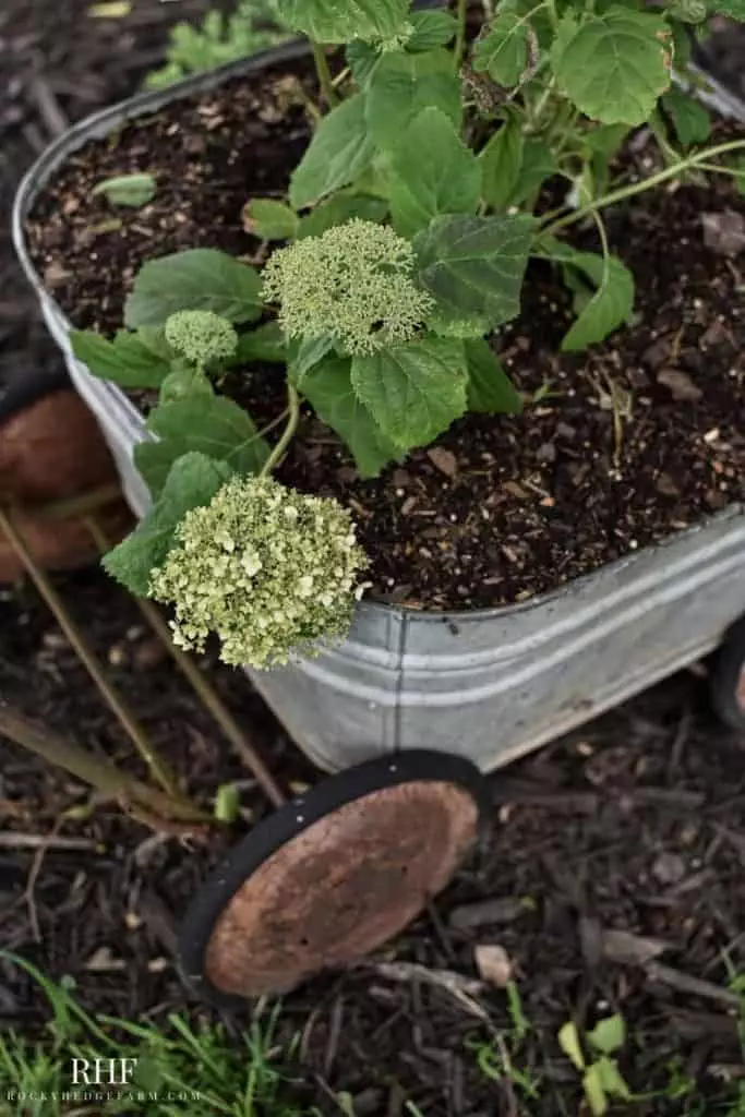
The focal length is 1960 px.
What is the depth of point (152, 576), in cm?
108.7
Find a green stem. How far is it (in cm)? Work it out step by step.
Position in the image: (285, 433)
Edges: (268, 476), (296, 391)
Apparent size = sqrt((296 - 268)^2 + (476 - 391)^2) = 89 px
Physical size: about 5.3 cm
Distance from the camera = focal length * physical size / apparent size = 1960 * 5.3 / 89 = 116.7 cm
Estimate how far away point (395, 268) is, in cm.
107.1
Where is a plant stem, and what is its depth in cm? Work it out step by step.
Position in the image: (202, 689)
Edges: (88, 519), (280, 805)
Apparent size = sqrt((280 - 88)^2 + (805 - 519)^2) = 344 px
Physical size: about 23.1 cm
Distance from the camera = focal length * physical size / apparent size = 1960 * 23.1 / 344 = 131.6 cm
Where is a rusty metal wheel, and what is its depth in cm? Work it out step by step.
Position in the image: (332, 875)
Edges: (187, 980), (477, 770)
Apparent size = sqrt((477 - 187)^2 + (980 - 770)^2) = 358 px
Physical size: about 22.8 cm
Distance from the camera = focal length * physical size / apparent size = 1960 * 22.8 / 358 = 124.8 cm
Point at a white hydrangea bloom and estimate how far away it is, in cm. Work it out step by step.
Position in the image: (262, 573)
Edges: (152, 596), (362, 551)
Apparent size = sqrt((362 - 152)^2 + (596 - 551)^2) = 215 px
Physical size: about 11.7 cm
Distance from the camera = focal length * physical size / apparent size = 1960 * 11.7 / 215 = 106.7 cm
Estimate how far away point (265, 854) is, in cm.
119.6
